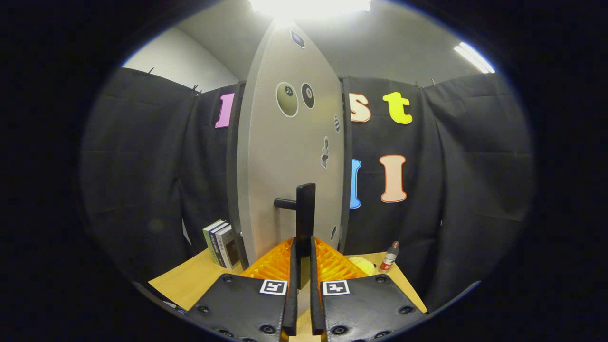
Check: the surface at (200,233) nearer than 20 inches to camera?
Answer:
nope
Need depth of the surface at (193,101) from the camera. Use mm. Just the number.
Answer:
827
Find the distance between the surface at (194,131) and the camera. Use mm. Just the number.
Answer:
821
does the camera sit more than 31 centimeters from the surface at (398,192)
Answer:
yep
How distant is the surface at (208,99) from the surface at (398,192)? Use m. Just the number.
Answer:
1.436
